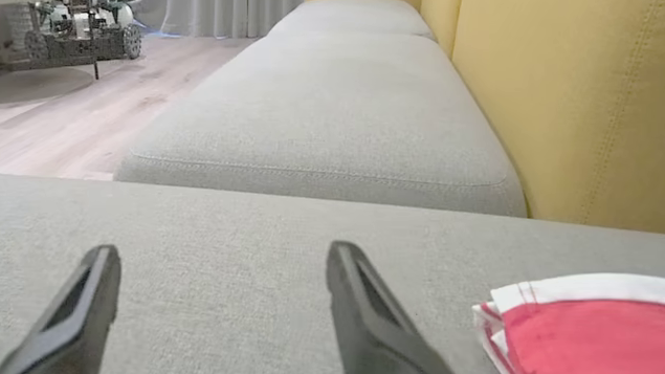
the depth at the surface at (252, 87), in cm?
That's 91.4 centimetres.
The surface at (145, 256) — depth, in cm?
Close to 37.0 centimetres.
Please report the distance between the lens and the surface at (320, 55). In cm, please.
Its depth is about 112.8 centimetres.
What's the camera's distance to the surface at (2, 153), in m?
Estimated at 1.416 metres.
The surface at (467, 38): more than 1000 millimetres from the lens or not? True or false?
True
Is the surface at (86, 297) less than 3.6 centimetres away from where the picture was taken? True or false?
False
